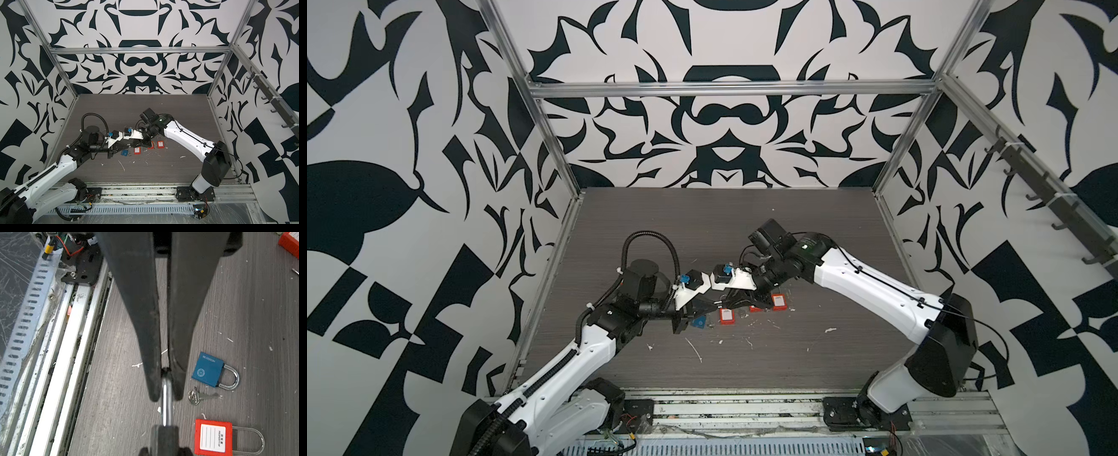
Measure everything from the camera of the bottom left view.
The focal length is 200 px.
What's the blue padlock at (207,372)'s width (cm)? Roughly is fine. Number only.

4

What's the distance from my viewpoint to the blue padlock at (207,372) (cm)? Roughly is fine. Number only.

28

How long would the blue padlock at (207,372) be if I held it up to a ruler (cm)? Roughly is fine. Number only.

6

